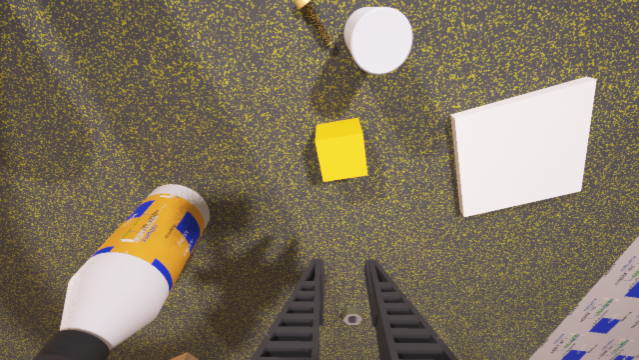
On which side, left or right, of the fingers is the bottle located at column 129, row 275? Left.
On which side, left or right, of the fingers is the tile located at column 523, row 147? Right.
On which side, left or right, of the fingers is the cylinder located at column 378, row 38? Right.
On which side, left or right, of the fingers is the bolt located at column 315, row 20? Left.
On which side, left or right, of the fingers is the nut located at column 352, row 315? Right.
